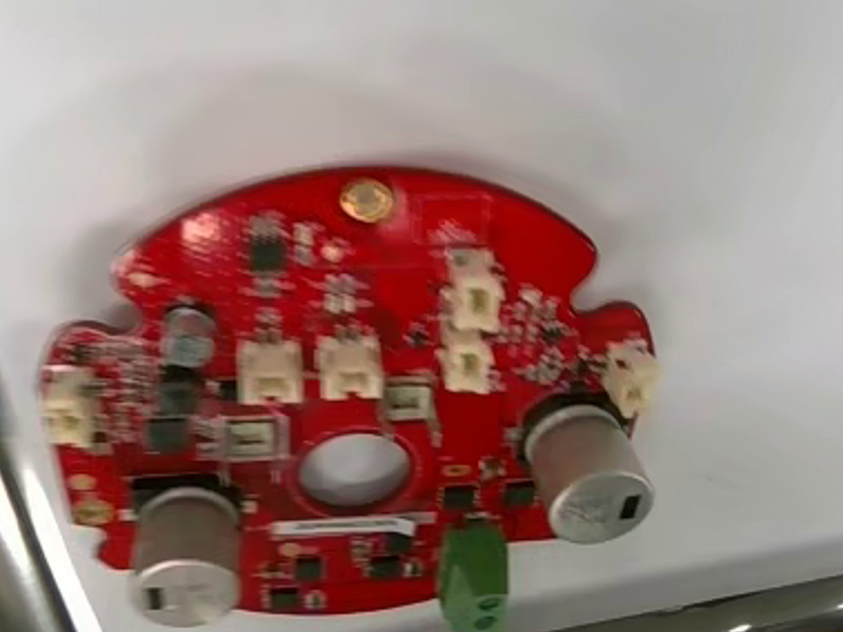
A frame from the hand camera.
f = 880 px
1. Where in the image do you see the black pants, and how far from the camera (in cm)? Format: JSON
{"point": null, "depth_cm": null}
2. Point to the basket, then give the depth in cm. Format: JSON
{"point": null, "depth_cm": null}
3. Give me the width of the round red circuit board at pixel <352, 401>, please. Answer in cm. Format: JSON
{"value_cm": 9.1}
